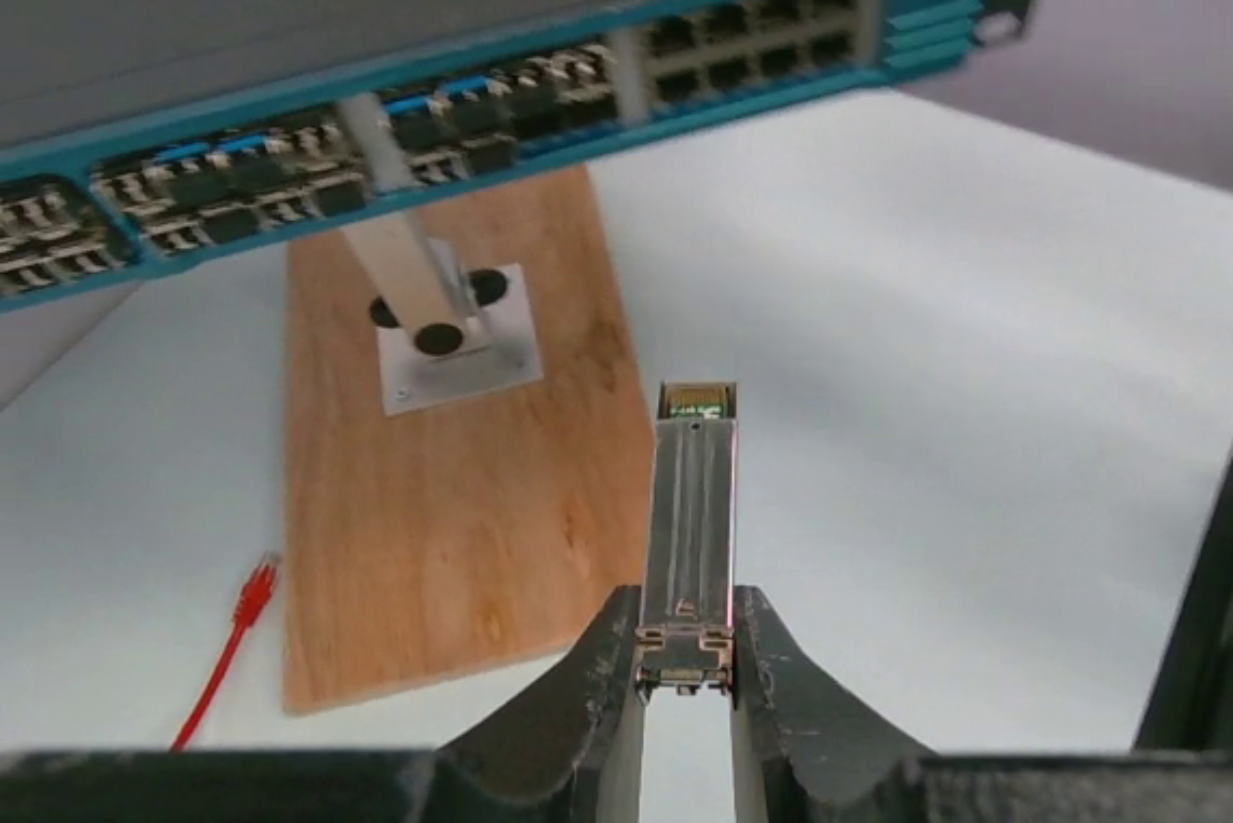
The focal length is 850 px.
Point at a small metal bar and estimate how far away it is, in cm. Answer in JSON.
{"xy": [687, 579], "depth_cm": 12.8}
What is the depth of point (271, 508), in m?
0.499
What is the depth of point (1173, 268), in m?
0.550
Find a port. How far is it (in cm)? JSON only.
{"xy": [726, 76], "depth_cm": 22.6}
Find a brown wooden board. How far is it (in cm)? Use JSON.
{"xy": [463, 532], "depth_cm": 47.6}
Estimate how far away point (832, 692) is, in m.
0.096
